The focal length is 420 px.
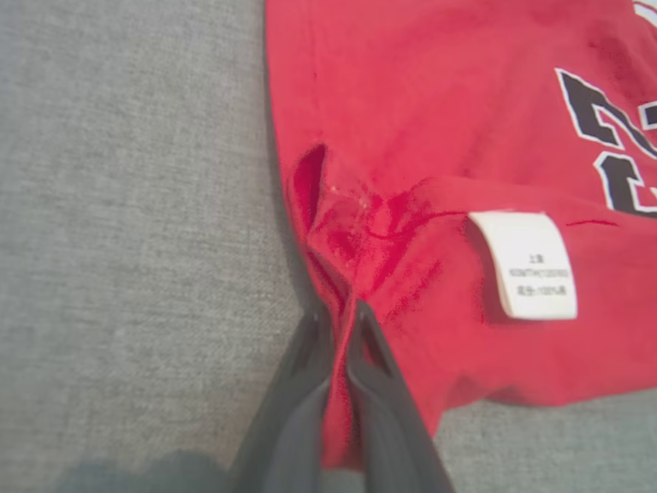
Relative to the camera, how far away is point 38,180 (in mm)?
99

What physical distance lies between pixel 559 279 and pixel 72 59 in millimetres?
143

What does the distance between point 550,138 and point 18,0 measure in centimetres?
18.3

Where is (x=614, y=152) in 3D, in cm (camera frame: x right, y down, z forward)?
(12.6, -4.1, 18.0)

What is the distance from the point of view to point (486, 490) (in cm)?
10.0

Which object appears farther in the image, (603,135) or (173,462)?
(603,135)

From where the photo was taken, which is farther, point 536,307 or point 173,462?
point 536,307

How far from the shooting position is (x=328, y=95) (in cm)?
14.1

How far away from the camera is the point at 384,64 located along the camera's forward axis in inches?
6.27

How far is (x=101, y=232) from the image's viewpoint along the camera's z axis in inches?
3.86

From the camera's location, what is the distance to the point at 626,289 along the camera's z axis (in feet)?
0.441

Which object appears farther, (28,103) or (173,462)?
(28,103)

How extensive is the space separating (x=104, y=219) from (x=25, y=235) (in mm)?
16

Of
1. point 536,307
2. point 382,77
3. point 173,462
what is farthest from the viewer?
point 382,77

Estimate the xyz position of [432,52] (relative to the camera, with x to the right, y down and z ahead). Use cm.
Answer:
(4.2, -7.8, 17.3)

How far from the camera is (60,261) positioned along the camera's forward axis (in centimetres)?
9.2

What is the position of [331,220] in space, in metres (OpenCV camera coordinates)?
(0.001, -0.007, 0.107)

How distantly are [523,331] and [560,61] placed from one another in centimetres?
15.7

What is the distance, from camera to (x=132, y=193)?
0.105m

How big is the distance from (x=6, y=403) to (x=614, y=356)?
0.158 metres

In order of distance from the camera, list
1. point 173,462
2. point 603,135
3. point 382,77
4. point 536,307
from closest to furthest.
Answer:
point 173,462 → point 536,307 → point 382,77 → point 603,135

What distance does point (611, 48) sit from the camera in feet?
0.728

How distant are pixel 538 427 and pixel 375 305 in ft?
0.201
